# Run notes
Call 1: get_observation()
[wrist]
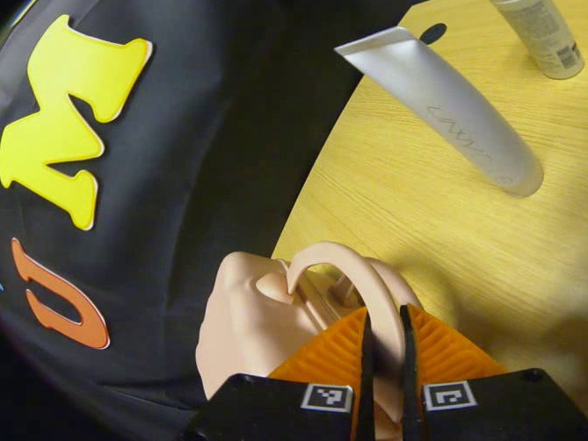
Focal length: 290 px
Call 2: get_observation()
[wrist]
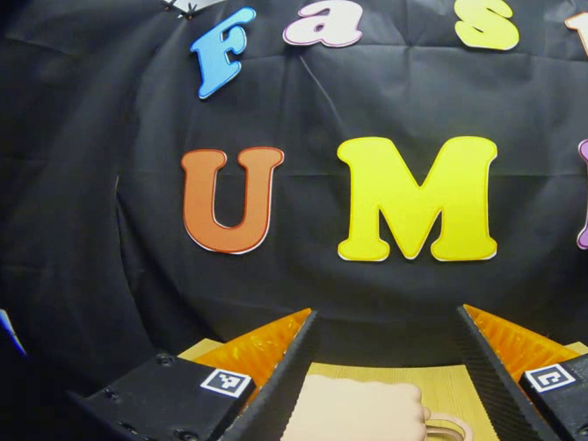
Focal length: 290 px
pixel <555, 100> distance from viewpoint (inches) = 11.9
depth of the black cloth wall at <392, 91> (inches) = 18.3
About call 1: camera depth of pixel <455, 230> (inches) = 7.8
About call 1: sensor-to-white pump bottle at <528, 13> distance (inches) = 3.1
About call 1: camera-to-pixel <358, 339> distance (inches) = 4.1
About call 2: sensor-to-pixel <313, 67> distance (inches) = 20.9
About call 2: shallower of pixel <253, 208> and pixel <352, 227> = pixel <352, 227>
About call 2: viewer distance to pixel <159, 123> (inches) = 26.4
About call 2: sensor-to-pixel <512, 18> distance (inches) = 12.4
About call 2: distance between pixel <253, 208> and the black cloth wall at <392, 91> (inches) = 15.6
